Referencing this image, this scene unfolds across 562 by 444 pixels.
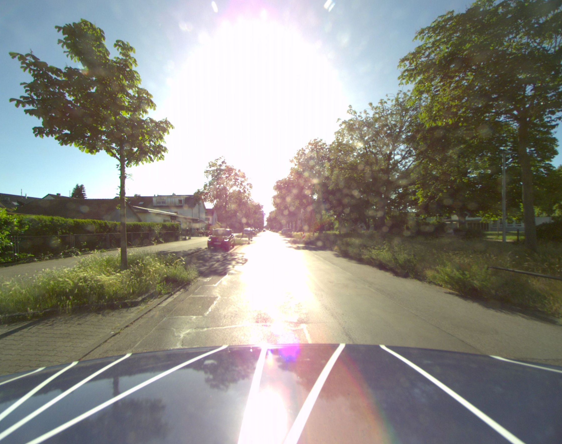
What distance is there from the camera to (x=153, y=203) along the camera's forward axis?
5200 cm

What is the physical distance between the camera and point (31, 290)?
4.16 metres

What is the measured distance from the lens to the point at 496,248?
9528mm

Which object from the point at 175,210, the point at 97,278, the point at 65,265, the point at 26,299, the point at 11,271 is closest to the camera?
the point at 26,299

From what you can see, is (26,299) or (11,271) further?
(11,271)

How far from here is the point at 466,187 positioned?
19138 mm

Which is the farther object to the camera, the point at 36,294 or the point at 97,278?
the point at 97,278

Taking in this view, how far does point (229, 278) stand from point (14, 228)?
8398 millimetres

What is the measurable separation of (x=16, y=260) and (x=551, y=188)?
111ft

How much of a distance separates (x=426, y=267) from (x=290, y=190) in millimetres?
25363

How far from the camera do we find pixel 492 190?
18973 mm

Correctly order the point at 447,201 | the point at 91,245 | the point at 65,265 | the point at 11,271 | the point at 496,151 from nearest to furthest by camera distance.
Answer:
the point at 11,271 < the point at 65,265 < the point at 91,245 < the point at 447,201 < the point at 496,151

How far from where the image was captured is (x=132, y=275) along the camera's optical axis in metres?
5.58

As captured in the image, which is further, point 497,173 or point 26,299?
point 497,173

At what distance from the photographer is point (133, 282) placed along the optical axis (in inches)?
211

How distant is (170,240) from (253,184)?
32.9 ft

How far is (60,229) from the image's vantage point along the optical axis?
9.86 m

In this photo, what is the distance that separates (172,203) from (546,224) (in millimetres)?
55890

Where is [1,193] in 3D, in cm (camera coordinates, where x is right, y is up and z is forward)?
(-7050, 710, 5272)

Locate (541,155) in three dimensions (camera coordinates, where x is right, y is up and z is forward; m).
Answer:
(20.00, 5.06, 19.27)

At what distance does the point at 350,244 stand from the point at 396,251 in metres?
4.70

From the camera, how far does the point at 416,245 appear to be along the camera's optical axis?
11.0 meters

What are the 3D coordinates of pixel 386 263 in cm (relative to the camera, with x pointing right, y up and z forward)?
(375, -152, 845)
